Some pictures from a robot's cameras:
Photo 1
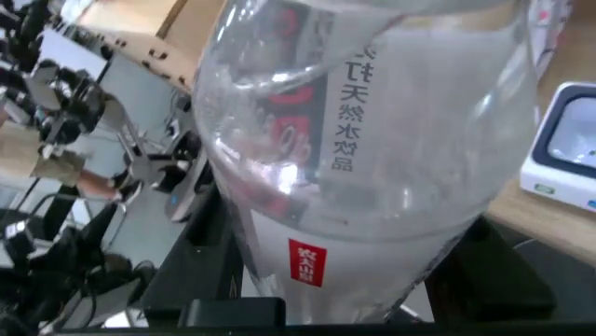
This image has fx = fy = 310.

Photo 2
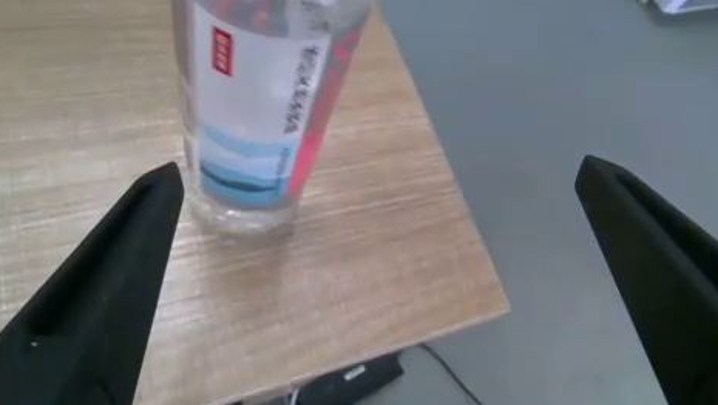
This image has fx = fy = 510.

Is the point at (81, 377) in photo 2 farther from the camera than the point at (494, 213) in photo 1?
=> No.
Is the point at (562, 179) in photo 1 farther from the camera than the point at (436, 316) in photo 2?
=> Yes.
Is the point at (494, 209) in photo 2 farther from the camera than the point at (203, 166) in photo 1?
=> No.
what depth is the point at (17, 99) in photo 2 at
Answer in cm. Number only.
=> 23.4
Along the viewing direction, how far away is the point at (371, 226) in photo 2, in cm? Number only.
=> 26.4
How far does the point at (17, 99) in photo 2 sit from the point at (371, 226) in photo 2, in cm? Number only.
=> 18.5
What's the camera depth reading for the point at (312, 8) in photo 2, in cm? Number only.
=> 13.4
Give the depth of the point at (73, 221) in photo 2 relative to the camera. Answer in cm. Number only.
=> 22.2
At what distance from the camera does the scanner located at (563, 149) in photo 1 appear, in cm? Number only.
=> 30.9
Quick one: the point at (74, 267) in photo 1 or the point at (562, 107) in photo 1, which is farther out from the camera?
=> point at (74, 267) in photo 1
